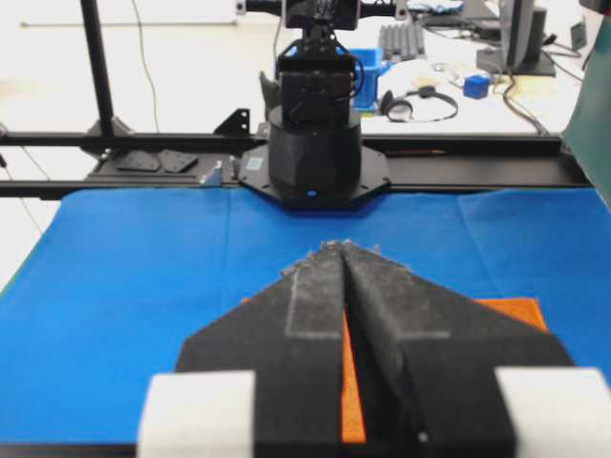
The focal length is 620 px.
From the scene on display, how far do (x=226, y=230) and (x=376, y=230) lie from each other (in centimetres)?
17.0

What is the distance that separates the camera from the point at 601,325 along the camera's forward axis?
22.42 inches

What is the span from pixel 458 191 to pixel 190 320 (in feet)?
1.29

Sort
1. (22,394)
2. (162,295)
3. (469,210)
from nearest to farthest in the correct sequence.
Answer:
(22,394) < (162,295) < (469,210)

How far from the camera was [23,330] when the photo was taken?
0.55 metres

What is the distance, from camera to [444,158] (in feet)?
2.80

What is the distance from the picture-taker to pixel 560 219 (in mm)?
735

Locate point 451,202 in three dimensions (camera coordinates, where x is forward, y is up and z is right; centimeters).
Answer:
(76.6, 4.3, 18.4)

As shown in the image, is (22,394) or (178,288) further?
(178,288)

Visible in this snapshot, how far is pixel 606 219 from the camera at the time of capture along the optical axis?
73.8cm

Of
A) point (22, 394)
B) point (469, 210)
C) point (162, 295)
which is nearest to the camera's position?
point (22, 394)

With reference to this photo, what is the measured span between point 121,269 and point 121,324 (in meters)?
0.09

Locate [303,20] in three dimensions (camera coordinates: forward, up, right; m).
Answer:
(0.619, 0.217, 0.001)

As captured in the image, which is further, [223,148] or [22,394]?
[223,148]

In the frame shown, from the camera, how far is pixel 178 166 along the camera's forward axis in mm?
830

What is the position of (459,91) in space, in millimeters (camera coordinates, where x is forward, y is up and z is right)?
(1236, 293, 315)

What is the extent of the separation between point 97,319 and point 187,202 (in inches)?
8.93

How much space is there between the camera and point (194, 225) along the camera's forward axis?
71.3 centimetres

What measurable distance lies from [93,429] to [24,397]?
0.07m

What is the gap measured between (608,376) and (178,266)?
412 millimetres

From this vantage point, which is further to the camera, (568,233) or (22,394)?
(568,233)

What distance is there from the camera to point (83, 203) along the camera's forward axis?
74.8 cm

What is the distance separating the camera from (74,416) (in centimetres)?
46.8
